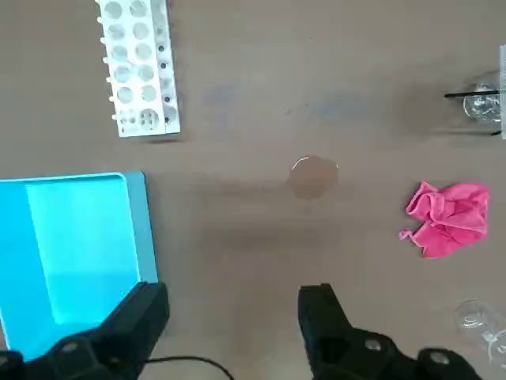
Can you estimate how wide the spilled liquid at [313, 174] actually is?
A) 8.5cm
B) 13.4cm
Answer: A)
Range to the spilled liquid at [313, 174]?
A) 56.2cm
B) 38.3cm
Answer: A)
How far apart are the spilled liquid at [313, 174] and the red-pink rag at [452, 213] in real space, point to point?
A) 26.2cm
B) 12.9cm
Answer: A)
